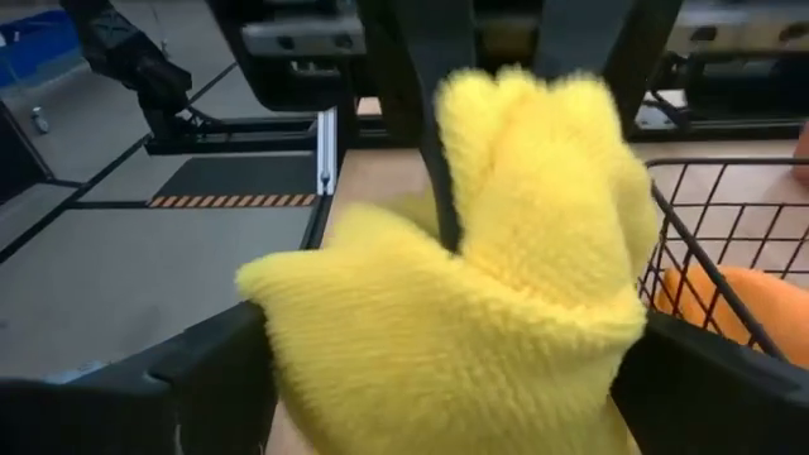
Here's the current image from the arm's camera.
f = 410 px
1. In the end effector's frame, what's the up/down move from the current aim to the orange towel at column 776, row 301, in mm?
Nudge it 51 mm down.
2. Along the tool's pointing axis, how far past the tip is the orange towel at column 776, row 301, in mm?
I'd say 84 mm.
3. The yellow towel at column 450, row 353 within 30 mm of the fingers' ends?
No.
4. Where does the orange towel at column 776, row 301 sit, left or right, with respect to the gripper?
My answer: right.
